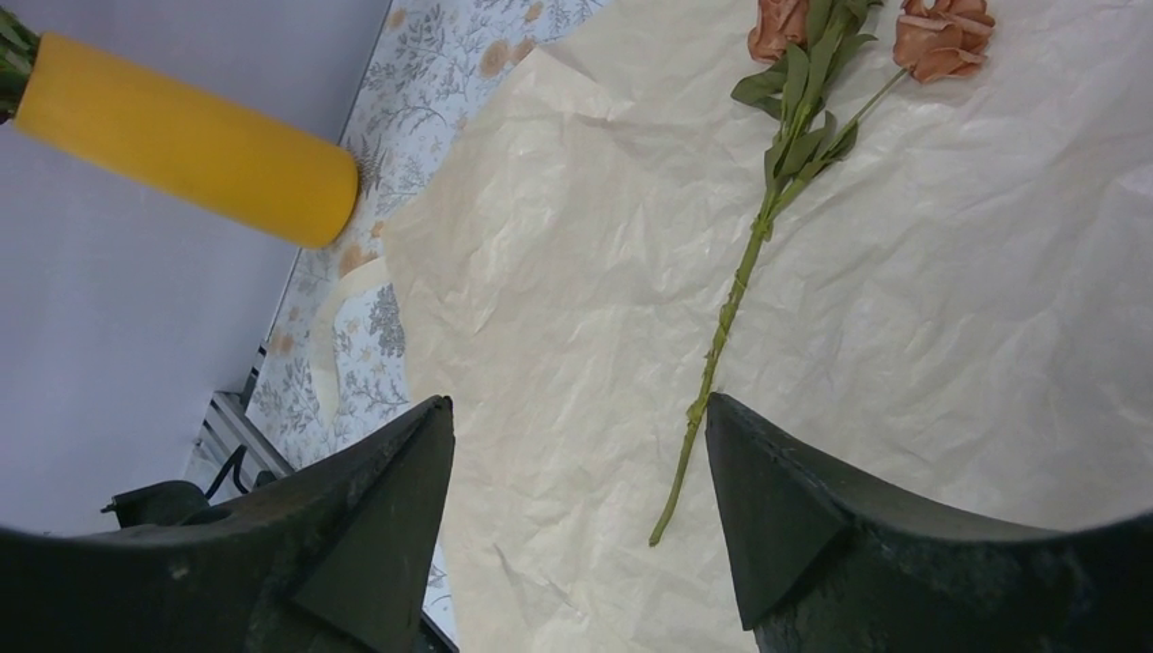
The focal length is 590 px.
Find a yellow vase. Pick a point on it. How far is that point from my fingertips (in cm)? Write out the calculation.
Where the fingertips would meet: pixel (578, 405), depth ≈ 14.9 cm
Yellow vase: pixel (150, 128), depth ≈ 50.8 cm
Ahead = object depth − fingertip depth = 50.8 − 14.9 = 35.9 cm
Right of the fingertips ≈ -37.7 cm
Down from the fingertips ≈ -19.7 cm
Straight-line distance = √(ahead² + right² + down²) = √(35.9² + (-37.7)² + (-19.7)²) = 55.7 cm
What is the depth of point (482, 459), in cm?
45.1
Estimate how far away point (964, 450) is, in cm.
26.5
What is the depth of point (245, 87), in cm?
67.6
